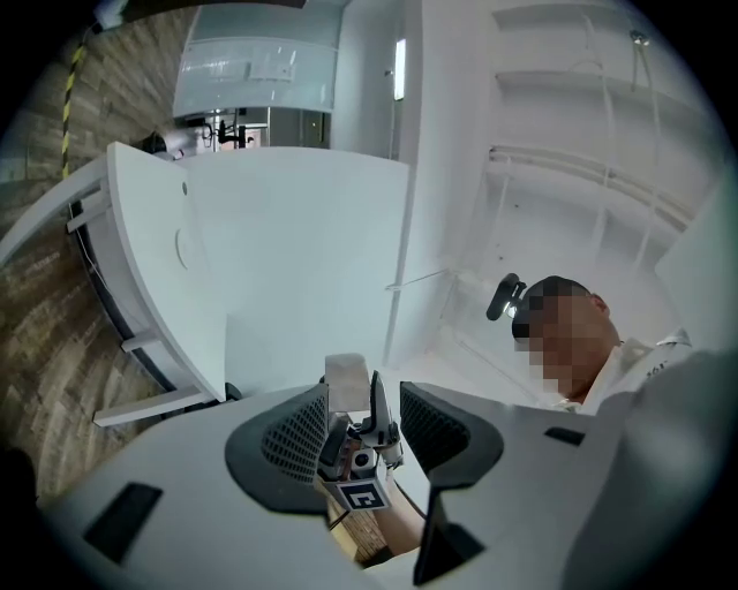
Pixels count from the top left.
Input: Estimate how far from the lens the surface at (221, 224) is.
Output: about 72.7 cm
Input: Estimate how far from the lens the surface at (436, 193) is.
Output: about 143.9 cm
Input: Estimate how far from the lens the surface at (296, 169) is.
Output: about 82.2 cm
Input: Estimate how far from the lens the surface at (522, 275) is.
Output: about 175.0 cm
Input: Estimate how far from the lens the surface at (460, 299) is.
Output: about 236.3 cm
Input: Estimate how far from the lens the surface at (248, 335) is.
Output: about 109.1 cm
